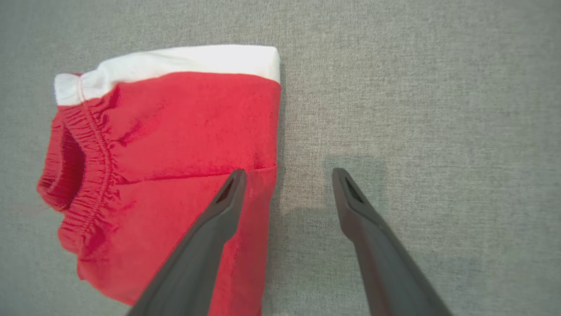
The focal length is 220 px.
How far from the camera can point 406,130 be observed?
0.133m

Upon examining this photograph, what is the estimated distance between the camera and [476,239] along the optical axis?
0.124 meters

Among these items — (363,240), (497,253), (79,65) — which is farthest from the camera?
(79,65)

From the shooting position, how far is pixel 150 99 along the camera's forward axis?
0.438 ft

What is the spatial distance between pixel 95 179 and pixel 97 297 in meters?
0.124

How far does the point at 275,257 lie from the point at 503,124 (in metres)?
0.164

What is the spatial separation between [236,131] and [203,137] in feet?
0.069

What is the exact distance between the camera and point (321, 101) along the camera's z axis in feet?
0.473

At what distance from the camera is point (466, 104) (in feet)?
0.420

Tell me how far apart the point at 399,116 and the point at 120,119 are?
0.176 meters

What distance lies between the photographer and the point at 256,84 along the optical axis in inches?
5.16

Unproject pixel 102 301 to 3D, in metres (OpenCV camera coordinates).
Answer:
(-0.154, 0.125, 0.179)

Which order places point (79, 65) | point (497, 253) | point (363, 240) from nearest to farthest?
point (363, 240) → point (497, 253) → point (79, 65)

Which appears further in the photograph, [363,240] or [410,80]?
[410,80]

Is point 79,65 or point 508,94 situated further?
point 79,65

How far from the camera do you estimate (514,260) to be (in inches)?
4.72

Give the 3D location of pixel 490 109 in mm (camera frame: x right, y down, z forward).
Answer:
(127, -29, 125)

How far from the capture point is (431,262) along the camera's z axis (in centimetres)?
12.8

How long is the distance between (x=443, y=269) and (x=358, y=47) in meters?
0.149

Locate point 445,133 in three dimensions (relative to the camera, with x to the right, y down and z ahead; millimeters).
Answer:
(100, -15, 129)

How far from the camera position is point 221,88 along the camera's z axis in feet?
0.443

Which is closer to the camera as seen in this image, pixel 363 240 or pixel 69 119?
pixel 363 240

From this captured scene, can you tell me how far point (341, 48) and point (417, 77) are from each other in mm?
52
